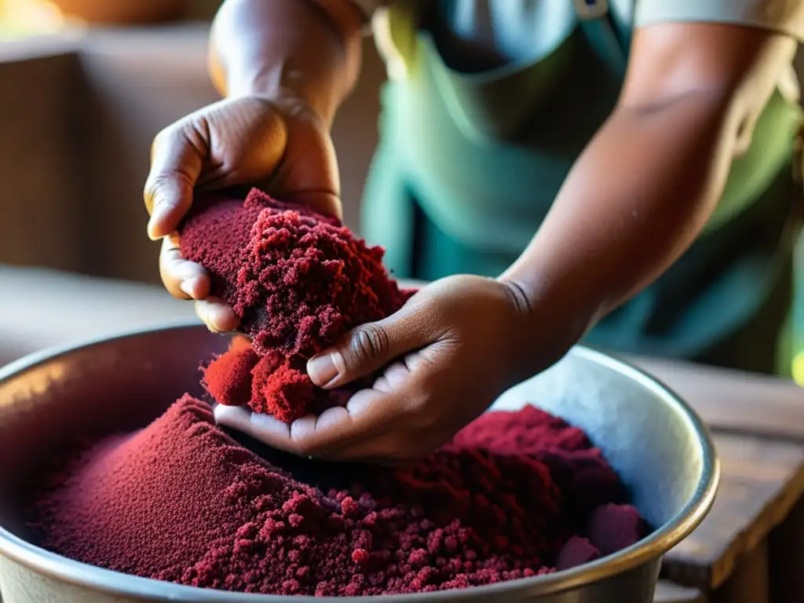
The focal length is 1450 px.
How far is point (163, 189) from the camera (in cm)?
86.4
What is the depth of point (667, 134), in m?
0.975
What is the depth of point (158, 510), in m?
0.789
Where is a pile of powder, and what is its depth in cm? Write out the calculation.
Position in the image: (332, 511)
Edge pixels: (33, 511), (636, 511)
Span in the image = 636 - 33 = 603 px
Physical span: about 34.0 cm
Distance from the camera = focal length * physical span / span in the image = 1450 * 34.0 / 603 = 81.8 cm
